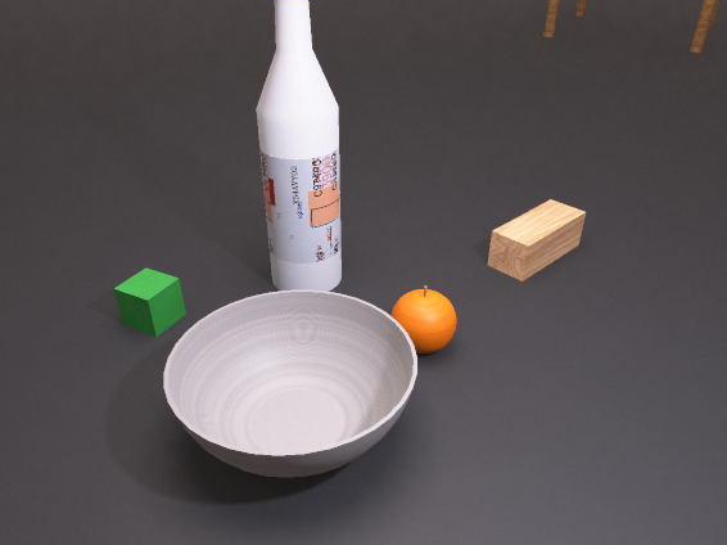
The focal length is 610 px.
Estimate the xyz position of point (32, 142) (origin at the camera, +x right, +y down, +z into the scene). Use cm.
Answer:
(-55.3, -21.8, 102.7)

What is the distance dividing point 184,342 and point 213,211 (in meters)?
0.371

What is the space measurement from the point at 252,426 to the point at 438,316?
181 millimetres

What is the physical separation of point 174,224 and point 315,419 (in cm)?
39.8

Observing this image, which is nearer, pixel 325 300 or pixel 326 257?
pixel 325 300

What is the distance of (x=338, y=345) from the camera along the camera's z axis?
52.4 cm

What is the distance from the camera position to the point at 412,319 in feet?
1.737

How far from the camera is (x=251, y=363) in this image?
515 millimetres

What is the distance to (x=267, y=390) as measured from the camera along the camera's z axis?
510 millimetres

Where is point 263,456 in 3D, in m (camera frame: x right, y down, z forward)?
(-0.061, 0.113, 0.372)

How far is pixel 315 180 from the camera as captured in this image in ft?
1.888

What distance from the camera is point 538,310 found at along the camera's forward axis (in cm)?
61.9

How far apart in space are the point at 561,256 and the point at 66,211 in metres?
0.632

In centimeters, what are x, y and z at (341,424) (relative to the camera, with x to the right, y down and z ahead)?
(-1.8, 12.0, 47.9)

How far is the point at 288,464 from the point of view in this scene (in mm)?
378

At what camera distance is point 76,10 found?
82.59 inches

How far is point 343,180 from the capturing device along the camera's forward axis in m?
0.894

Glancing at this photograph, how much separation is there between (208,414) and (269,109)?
268 millimetres

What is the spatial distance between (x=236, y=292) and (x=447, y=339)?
23.6cm
